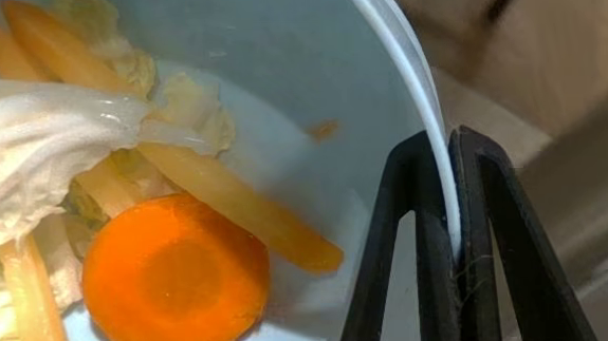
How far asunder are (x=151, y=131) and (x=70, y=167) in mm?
19

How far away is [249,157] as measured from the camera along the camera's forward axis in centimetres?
17.6

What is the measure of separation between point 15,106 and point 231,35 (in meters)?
0.049

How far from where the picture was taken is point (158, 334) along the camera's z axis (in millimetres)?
172

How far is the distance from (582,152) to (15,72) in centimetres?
41.3

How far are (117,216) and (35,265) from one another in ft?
0.068

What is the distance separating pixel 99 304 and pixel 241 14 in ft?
0.250

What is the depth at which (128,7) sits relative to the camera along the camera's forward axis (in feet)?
0.540

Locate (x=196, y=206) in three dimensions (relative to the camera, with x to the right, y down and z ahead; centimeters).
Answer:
(-2.5, 0.9, 17.1)

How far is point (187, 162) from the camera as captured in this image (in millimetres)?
164

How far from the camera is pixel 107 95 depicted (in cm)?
16.2

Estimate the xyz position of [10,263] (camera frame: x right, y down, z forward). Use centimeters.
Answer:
(-6.2, 2.0, 15.6)

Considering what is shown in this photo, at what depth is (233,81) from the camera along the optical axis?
17.2 centimetres

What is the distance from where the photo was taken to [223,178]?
0.548ft

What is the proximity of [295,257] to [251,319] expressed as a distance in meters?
0.022

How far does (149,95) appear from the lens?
17.0 centimetres

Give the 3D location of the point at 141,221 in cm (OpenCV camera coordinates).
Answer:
(-3.8, 1.2, 16.8)

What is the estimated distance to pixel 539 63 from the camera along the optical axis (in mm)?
1145
